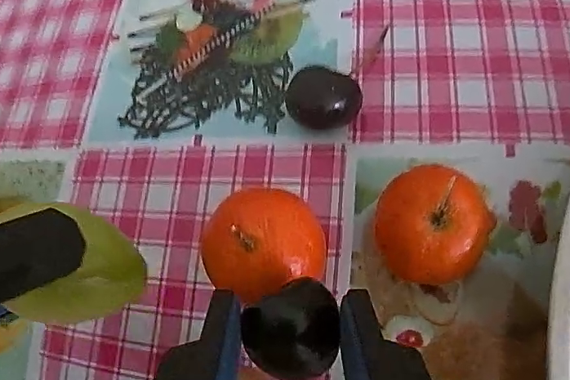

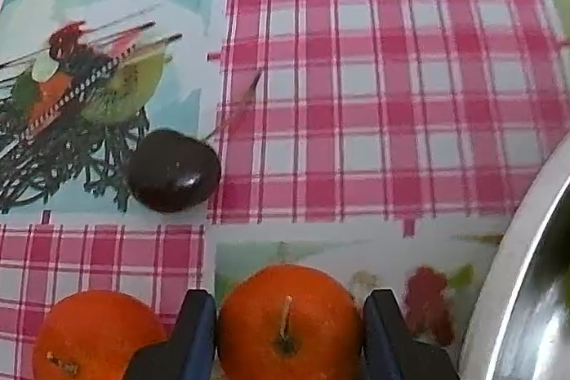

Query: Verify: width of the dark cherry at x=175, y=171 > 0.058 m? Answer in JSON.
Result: {"answer": false}
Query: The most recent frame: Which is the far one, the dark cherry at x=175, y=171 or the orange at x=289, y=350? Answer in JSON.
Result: {"answer": "dark cherry"}
